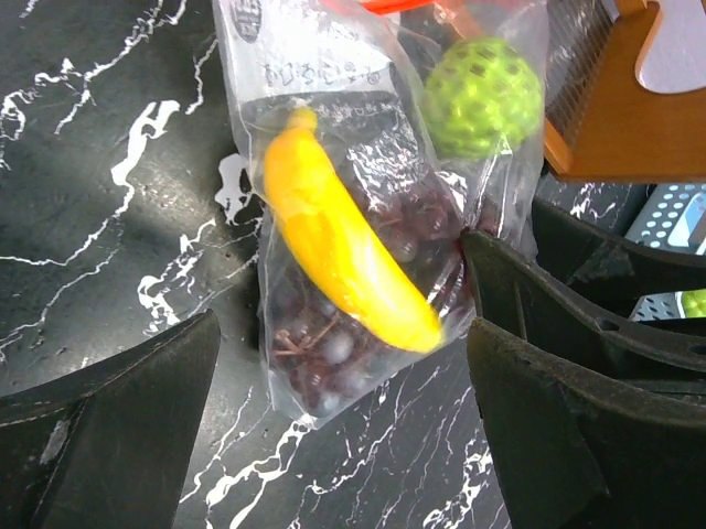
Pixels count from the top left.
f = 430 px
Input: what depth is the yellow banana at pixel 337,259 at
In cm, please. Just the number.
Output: 20
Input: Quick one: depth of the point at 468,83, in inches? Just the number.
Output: 10
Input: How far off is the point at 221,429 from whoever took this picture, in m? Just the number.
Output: 0.27
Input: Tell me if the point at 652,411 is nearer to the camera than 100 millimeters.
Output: Yep
